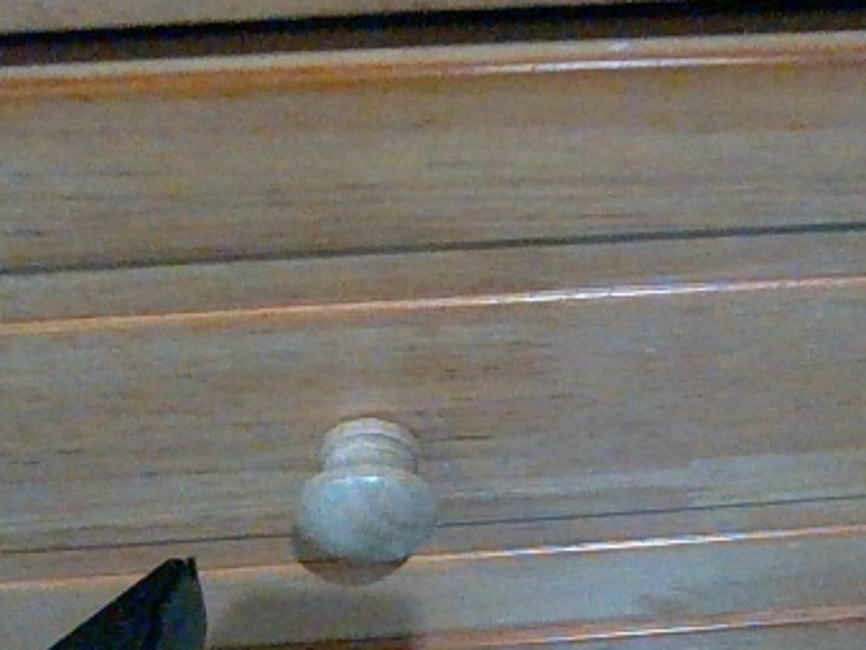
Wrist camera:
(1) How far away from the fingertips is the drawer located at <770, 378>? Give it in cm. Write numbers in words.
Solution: Eight centimetres
